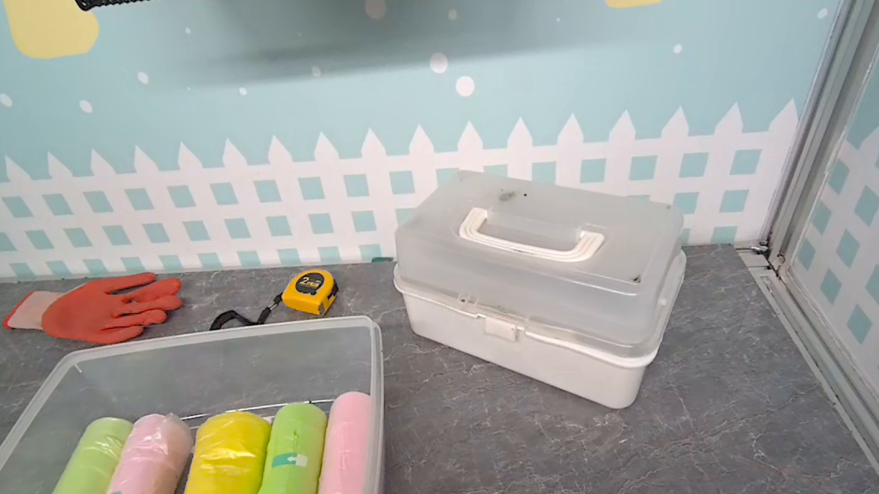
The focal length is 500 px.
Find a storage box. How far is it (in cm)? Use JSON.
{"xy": [263, 367], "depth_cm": 49.6}
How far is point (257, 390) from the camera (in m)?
0.518
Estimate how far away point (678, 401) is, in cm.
48.5
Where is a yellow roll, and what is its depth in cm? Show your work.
Location: (223, 486)
Edge pixels: (189, 475), (258, 489)
Apparent size = sqrt((258 - 189)^2 + (489 - 475)^2) = 70 px
Actual size: about 5.8 cm
Distance = focal length * actual size / apparent size = 500 * 5.8 / 70 = 41.4 cm
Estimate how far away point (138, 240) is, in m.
0.731
